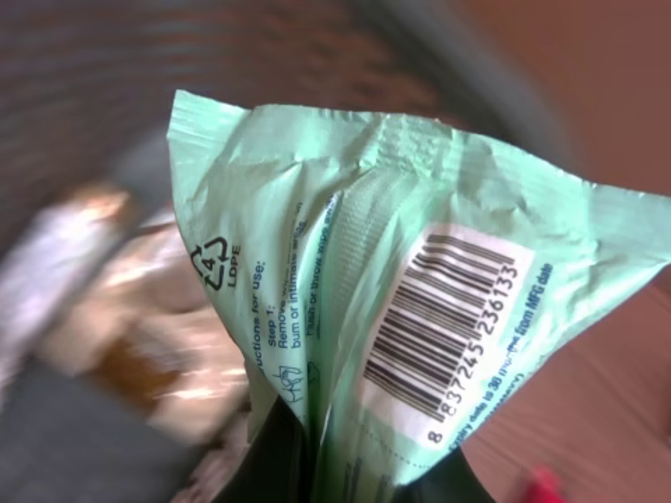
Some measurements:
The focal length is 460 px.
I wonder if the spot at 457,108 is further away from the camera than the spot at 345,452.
Yes.
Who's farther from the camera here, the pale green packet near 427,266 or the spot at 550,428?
spot at 550,428
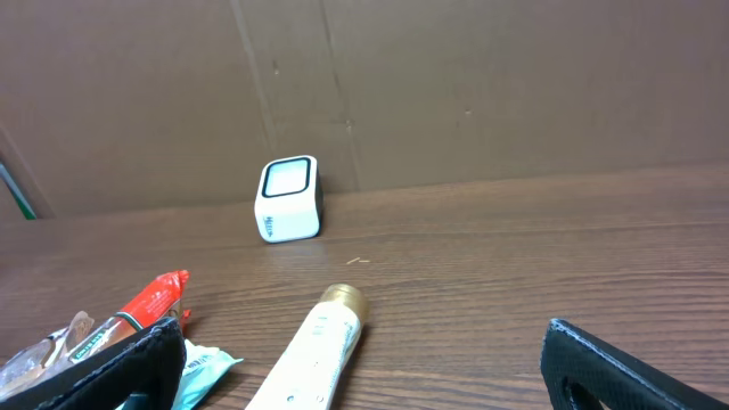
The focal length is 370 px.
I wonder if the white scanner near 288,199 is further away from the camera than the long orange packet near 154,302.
Yes.
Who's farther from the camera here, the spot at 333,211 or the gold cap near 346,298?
spot at 333,211
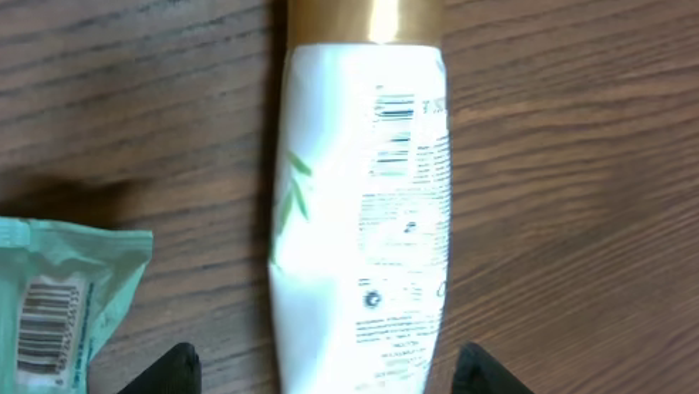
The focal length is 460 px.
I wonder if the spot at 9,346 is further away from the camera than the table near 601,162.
No.
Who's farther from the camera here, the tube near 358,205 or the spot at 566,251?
spot at 566,251
